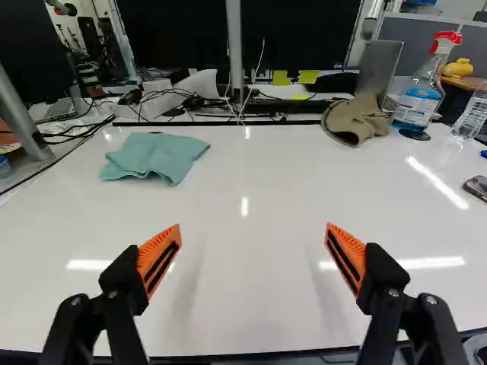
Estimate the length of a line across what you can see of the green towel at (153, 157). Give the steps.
True size ≈ 19.1 cm
Edges: (106, 154), (192, 161)
Size in the image = sqrt((192 - 106)^2 + (161 - 154)^2) = 86 px
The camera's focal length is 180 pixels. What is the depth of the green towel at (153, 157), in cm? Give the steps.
Distance from the camera = focal length * true size / size in the image = 180 * 19.1 / 86 = 40.0 cm
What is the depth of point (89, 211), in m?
0.314
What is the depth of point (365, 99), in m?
0.673
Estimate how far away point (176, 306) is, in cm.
20.5
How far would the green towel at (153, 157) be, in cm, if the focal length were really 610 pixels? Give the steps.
Distance from the camera = focal length * true size / size in the image = 610 * 19.1 / 86 = 135.5 cm
